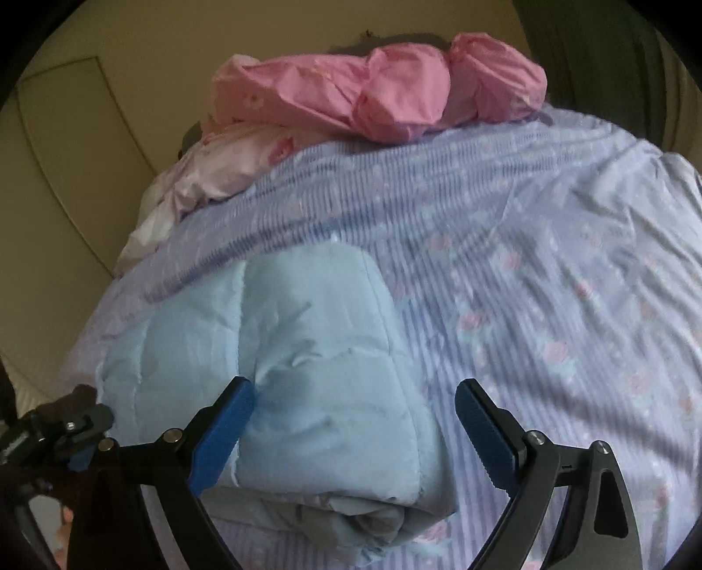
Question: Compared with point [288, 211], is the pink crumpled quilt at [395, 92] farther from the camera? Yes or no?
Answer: yes

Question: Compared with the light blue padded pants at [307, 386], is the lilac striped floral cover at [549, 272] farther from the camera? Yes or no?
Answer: yes

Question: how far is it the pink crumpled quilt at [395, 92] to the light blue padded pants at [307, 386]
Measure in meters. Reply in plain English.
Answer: The 3D distance between the pink crumpled quilt at [395, 92] and the light blue padded pants at [307, 386] comes to 0.483 meters.

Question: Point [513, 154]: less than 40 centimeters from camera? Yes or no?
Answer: yes

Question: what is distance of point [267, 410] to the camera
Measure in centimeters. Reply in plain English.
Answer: Looking through the camera, point [267, 410] is about 10.9 centimeters away.

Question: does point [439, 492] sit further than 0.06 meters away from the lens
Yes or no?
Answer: yes

